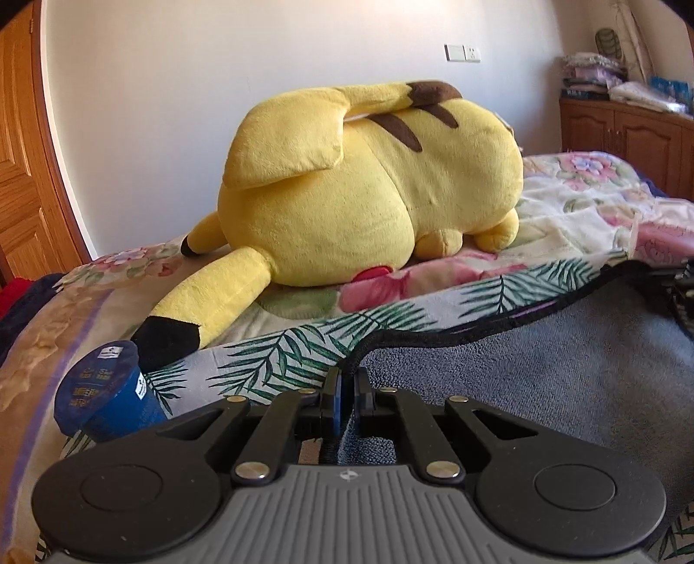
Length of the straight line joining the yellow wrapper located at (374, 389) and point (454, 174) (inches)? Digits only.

not visible

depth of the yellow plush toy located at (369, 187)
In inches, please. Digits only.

12.2

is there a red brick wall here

nope

